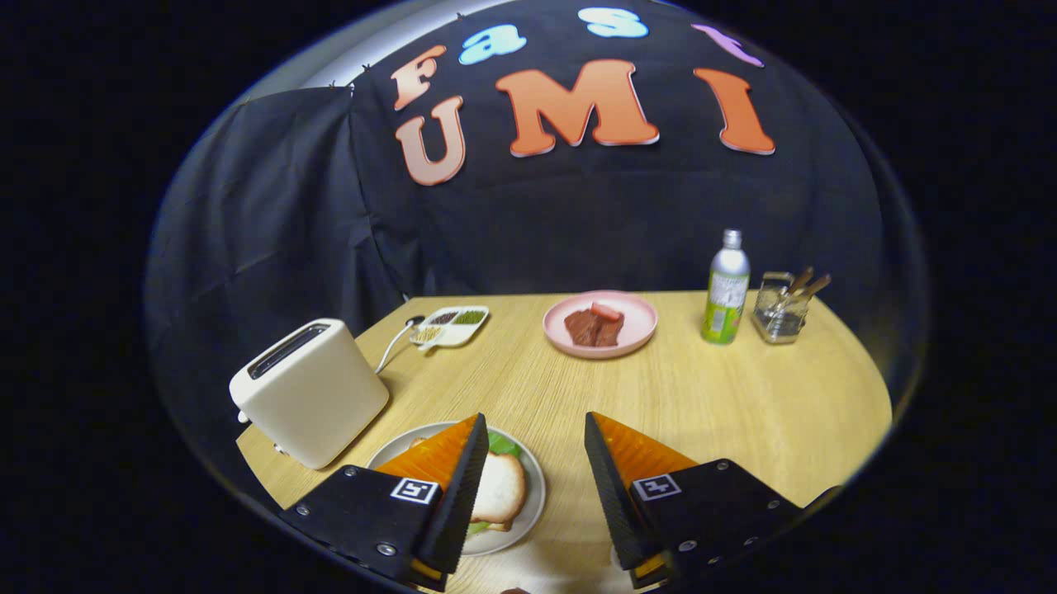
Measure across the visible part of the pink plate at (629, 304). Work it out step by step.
Real span ≈ 20.7 cm
Opposite edges: (543, 324), (656, 324)
Span in pixels = 656 - 543 = 113 px
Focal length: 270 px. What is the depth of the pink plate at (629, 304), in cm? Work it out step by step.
Distance = focal length × real span / span in pixels = 270 × 20.7 / 113 = 49.5 cm
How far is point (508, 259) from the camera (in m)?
0.786
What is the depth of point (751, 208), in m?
0.439
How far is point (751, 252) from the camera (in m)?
0.490
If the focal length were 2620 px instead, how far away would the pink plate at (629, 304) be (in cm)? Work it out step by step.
Distance = focal length × real span / span in pixels = 2620 × 20.7 / 113 = 479.9 cm
